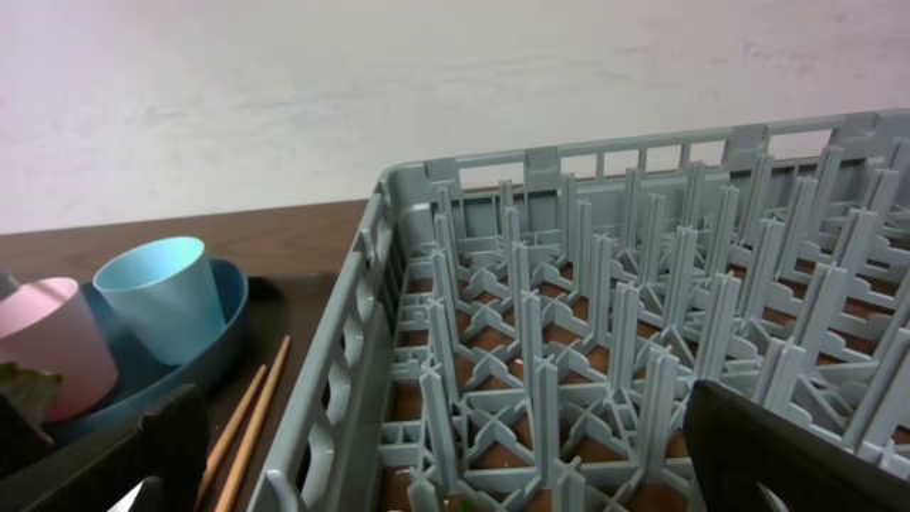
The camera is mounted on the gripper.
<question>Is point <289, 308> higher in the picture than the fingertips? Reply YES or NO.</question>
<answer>YES</answer>
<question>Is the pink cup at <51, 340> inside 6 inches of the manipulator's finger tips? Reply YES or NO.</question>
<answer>NO</answer>
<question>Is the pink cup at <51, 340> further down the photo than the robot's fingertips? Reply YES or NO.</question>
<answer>NO</answer>
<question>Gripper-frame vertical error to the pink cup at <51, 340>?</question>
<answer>4.1 inches down</answer>
